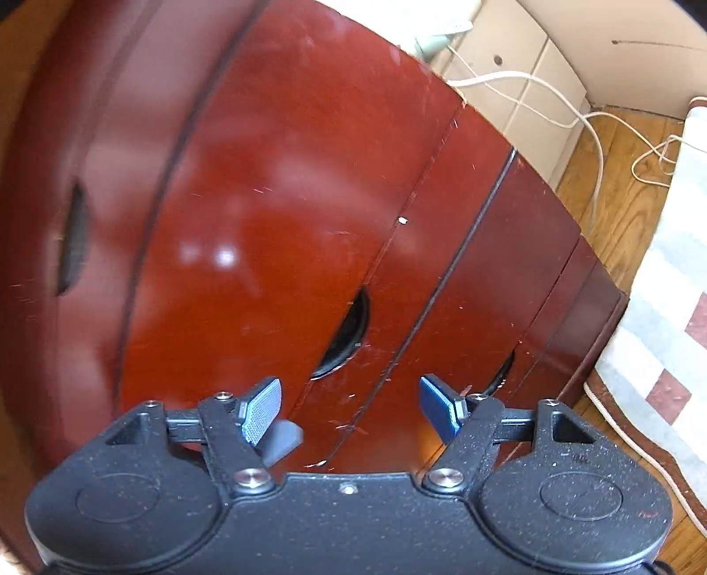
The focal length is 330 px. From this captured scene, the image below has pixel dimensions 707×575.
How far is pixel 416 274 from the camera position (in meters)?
0.204

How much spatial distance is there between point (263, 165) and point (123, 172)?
0.236 ft

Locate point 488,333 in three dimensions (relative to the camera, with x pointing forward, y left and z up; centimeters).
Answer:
(25.3, -11.8, -2.5)

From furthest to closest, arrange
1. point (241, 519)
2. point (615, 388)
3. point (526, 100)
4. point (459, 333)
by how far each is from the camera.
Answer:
point (526, 100)
point (615, 388)
point (459, 333)
point (241, 519)

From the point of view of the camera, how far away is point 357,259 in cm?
18.7

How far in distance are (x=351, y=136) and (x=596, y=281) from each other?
30.9 cm

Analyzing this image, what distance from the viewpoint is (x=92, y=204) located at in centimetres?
12.4

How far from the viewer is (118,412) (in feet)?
0.603

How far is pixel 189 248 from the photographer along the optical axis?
155mm

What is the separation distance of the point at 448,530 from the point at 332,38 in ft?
0.615

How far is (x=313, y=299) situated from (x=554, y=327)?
9.93 inches

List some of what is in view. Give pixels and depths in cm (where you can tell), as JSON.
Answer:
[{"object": "patterned rug", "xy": [663, 345]}, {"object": "glossy red-brown wooden cabinet", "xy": [286, 212], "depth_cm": 16.2}, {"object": "cream panel", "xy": [518, 86], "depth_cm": 39.2}]

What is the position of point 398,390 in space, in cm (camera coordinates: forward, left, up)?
(25.0, -4.1, -6.8)

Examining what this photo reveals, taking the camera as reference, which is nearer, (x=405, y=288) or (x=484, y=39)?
(x=405, y=288)

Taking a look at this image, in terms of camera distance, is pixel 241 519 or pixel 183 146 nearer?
pixel 241 519

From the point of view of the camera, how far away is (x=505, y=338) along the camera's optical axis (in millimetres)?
265

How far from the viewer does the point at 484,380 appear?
11.12 inches

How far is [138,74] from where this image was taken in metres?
0.103
